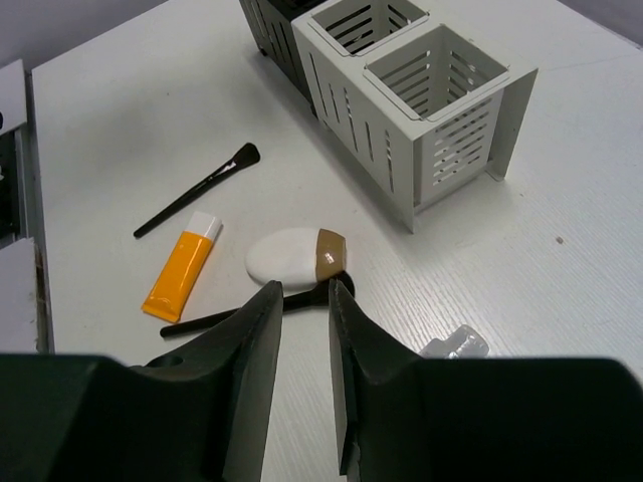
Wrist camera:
Along the gripper's pointing direction, the sponge at (286, 256) lies ahead of the fingertips by 5.7 inches.
From the hand's current position, the sponge at (286, 256) is to the left.
